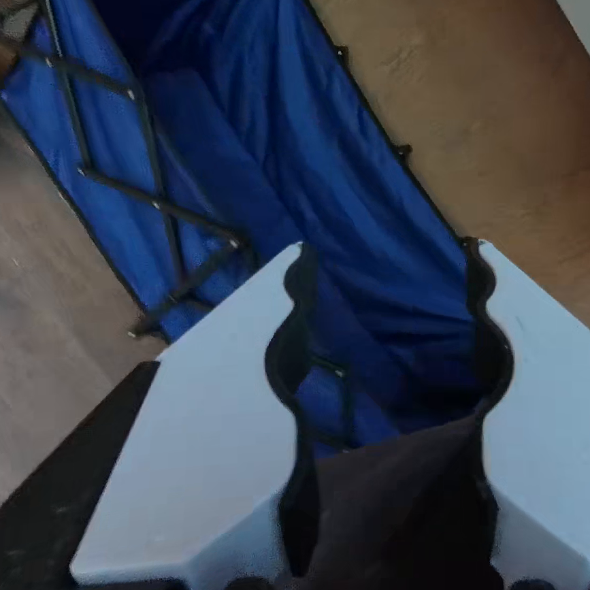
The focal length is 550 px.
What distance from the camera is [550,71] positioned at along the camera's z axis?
0.952 m

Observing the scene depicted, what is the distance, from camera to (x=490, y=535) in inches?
2.76

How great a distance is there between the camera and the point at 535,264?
1.129 meters

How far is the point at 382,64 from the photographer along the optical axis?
3.805 ft

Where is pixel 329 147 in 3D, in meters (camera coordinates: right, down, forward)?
(0.089, -0.330, 1.247)

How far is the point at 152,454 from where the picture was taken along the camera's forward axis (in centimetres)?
8.1

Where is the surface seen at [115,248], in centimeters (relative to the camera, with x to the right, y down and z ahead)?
(-30.4, -8.1, 105.8)

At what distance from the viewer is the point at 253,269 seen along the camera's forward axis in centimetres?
84.2

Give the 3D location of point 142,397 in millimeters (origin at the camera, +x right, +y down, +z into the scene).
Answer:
(-23, 16, 92)

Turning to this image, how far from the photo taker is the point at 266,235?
1.336 meters

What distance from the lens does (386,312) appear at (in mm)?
1327

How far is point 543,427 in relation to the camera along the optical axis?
75mm
